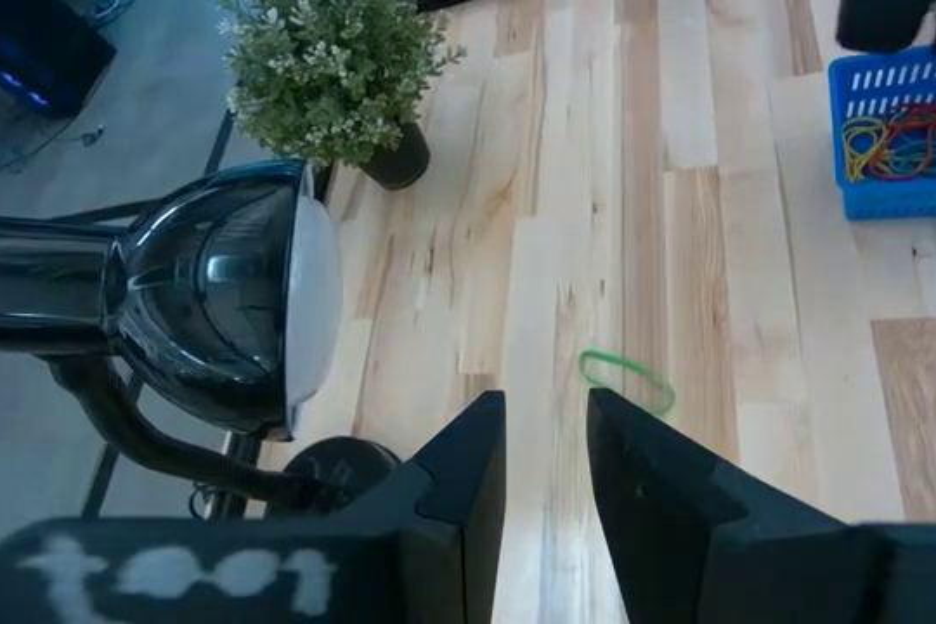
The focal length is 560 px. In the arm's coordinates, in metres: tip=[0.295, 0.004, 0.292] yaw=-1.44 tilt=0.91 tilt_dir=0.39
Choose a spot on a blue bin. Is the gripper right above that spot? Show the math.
Blue bin: at (879, 80)
Where the gripper would land: (668, 568)
Offset right in the image ≈ 0.199 m
Offset up in the image ≈ 0.310 m
Image right, in the arm's axes = (cos(yaw), sin(yaw)) = (cos(-1.44), sin(-1.44)) = (0.130, -0.991)
Image up, in the arm's axes = (-sin(yaw), cos(yaw)) = (0.991, 0.130)
Move = offset right × image right + offset up × image up = 0.199 × (0.130, -0.991) + 0.310 × (0.991, 0.130) = (0.333, -0.157) m
Target = tip + move = (0.295, 0.004) + (0.333, -0.157) = (0.628, -0.153) m
Distance to move = √(0.333² + (-0.157)²) = 0.368 m
Lined up (within 0.02 m)? 0.368 ≥ 0.02, so no
